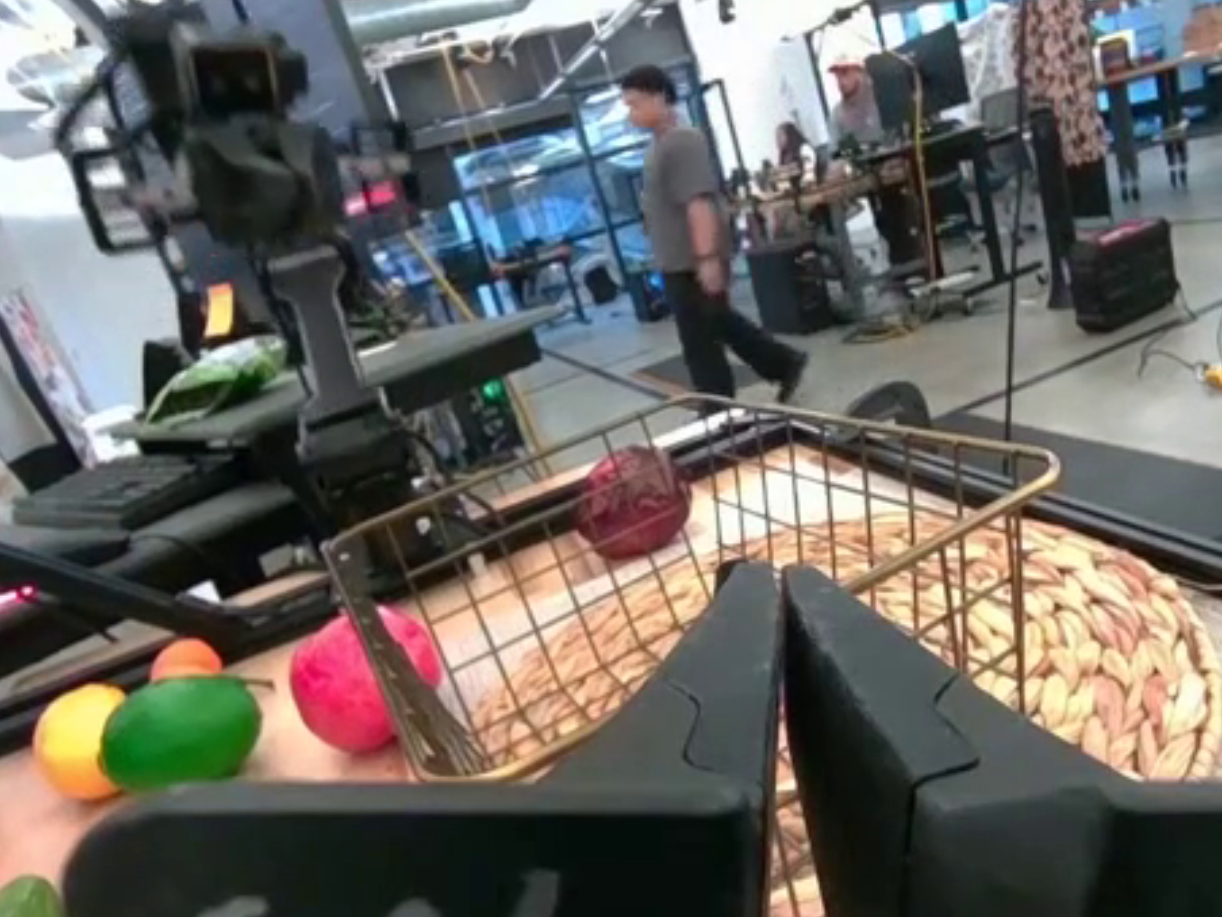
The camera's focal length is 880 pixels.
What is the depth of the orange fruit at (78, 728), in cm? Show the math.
Physical span ≈ 6.9 cm
Opposite edges: (73, 796), (82, 688)
Span in pixels = √((82 - 73)² + (796 - 688)²) = 108 px
Distance = focal length × physical span / span in pixels = 880 × 6.9 / 108 = 56.2 cm
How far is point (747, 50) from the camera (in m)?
5.450
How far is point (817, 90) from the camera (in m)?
5.443
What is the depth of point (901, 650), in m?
0.079
